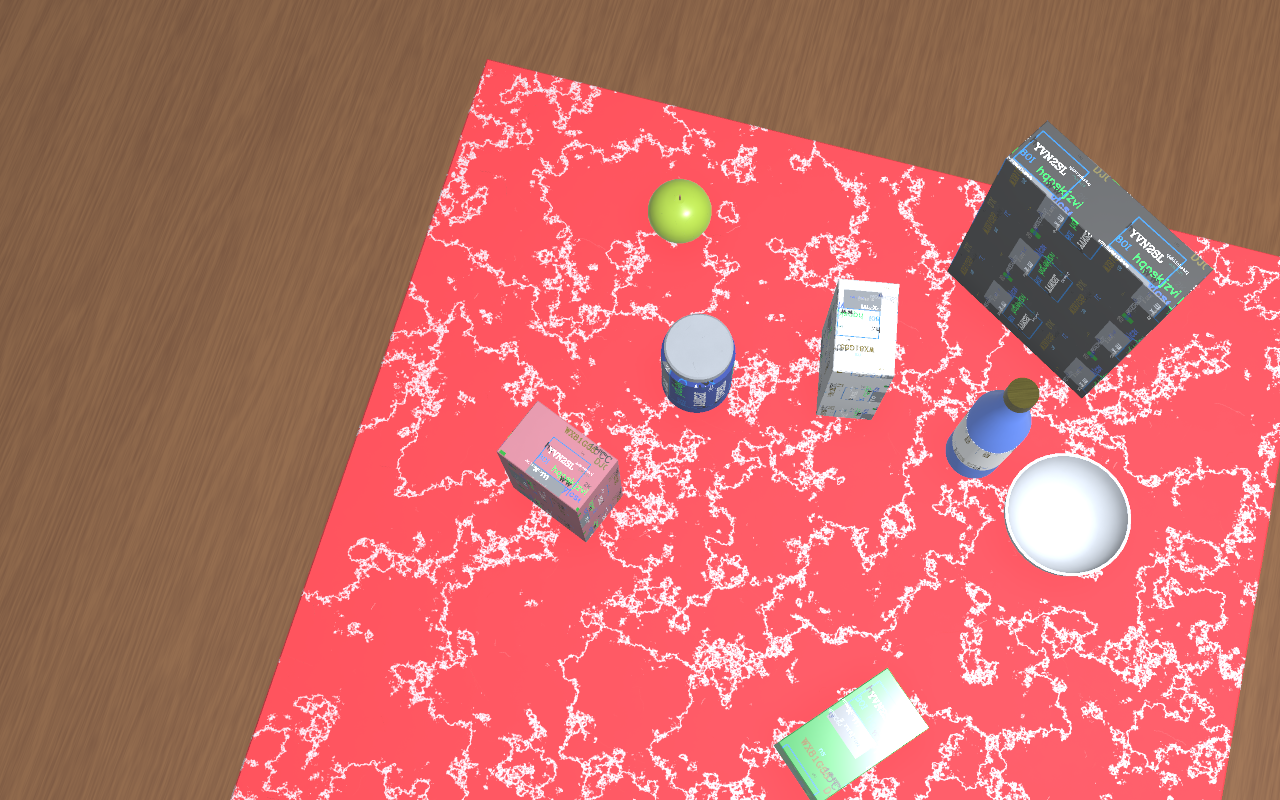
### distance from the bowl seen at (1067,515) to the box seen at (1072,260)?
Best guess: 1.0 feet.

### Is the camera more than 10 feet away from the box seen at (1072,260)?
no

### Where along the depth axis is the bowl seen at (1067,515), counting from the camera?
5.1 feet from the camera.

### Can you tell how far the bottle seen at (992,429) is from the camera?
Somewhere near 4.7 feet.

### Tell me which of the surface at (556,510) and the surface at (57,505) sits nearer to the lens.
Should be the surface at (556,510).

